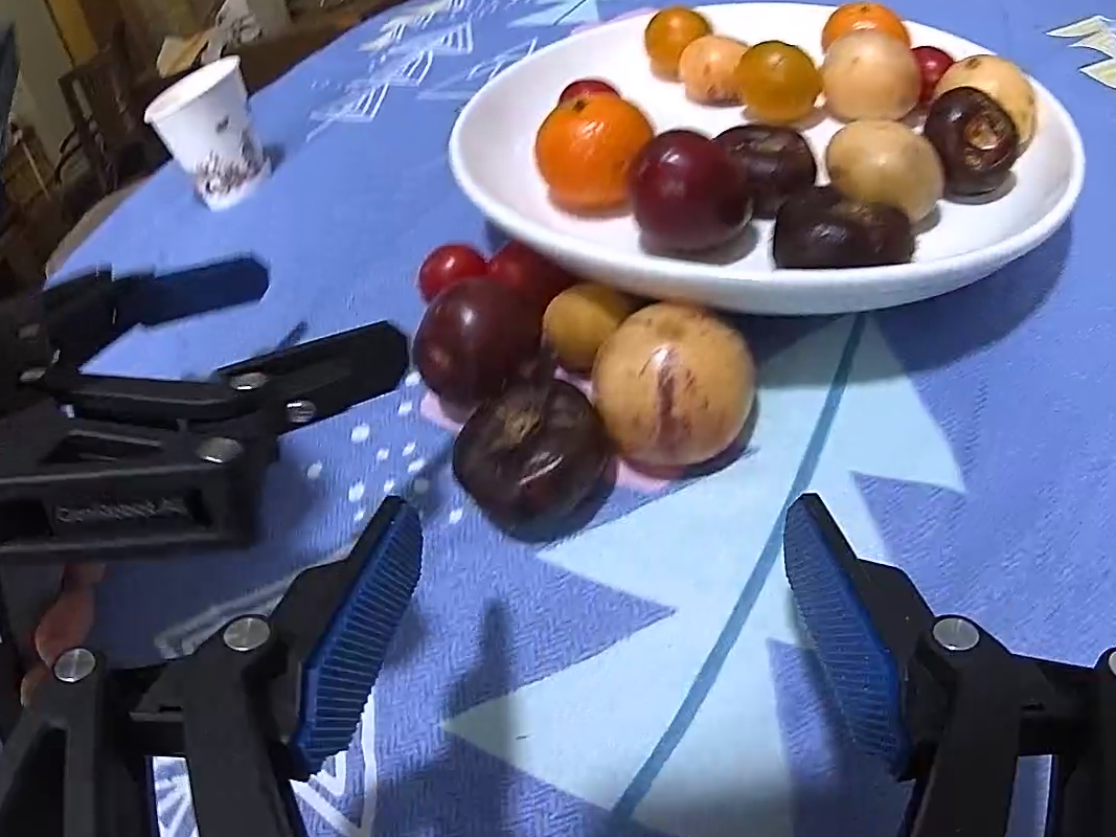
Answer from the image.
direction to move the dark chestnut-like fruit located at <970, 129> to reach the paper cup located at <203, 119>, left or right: left
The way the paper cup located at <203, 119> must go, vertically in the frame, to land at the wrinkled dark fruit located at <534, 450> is down.
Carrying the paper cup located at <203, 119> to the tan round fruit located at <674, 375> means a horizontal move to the right in the frame.
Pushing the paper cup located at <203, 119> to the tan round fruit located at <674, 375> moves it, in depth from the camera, closer
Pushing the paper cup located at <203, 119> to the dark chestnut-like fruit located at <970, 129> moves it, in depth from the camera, closer
